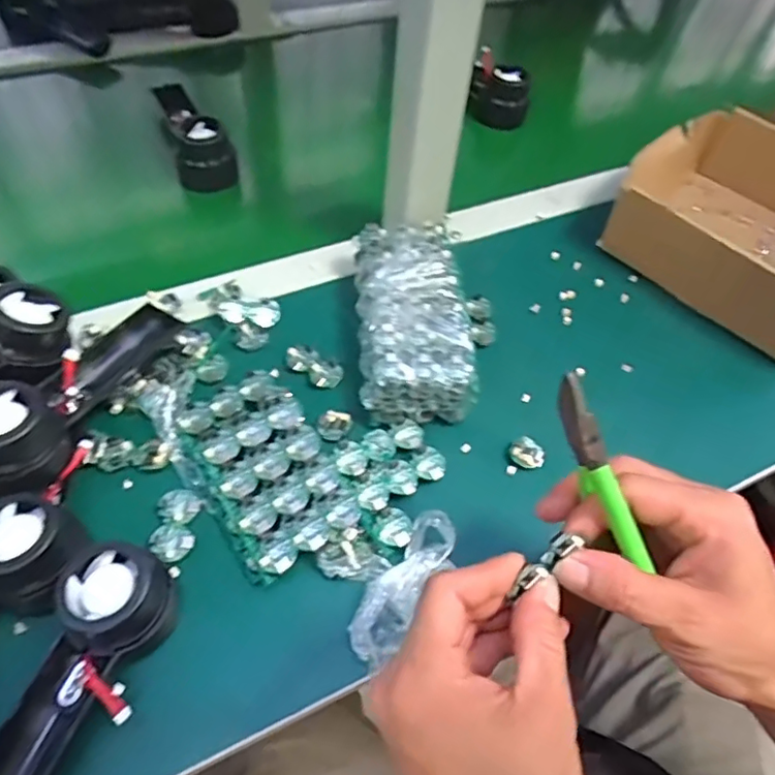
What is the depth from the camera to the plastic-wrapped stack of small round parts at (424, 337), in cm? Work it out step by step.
Opposite edges: (410, 226), (420, 423)
Actual span across the line of sight ≈ 15.5 cm
Span in pixels = √((420 − 410)² + (423 − 226)²) = 197 px
Focal length ≈ 600 px
Distance from the camera = focal length × actual span ÷ span in pixels = 600 × 15.5 ÷ 197 = 47.2 cm
